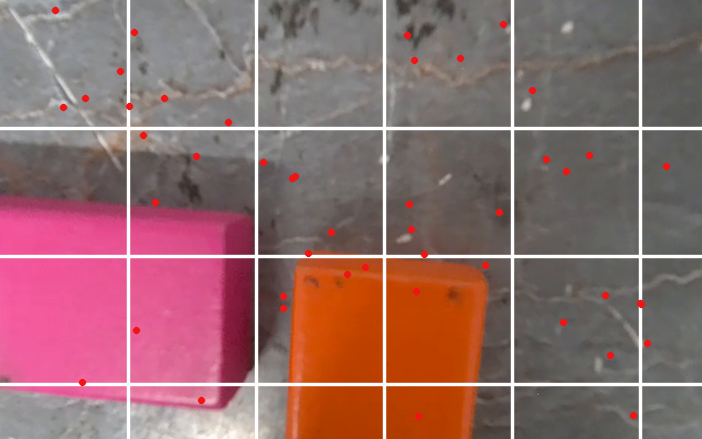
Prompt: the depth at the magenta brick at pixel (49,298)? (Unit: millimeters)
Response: Around 81 mm

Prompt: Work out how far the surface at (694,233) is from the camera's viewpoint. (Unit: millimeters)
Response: Around 82 mm

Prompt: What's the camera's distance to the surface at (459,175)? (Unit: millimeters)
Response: Around 86 mm

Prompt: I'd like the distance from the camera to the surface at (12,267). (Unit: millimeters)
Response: Around 81 mm

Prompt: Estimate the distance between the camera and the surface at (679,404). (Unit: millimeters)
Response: Around 85 mm

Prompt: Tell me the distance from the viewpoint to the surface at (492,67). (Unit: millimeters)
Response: Around 84 mm

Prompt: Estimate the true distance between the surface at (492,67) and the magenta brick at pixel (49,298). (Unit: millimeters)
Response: Around 79 mm

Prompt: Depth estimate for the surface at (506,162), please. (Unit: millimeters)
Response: Around 85 mm

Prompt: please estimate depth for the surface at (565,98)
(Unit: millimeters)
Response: Around 83 mm

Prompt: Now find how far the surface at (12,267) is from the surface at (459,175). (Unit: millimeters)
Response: Around 73 mm

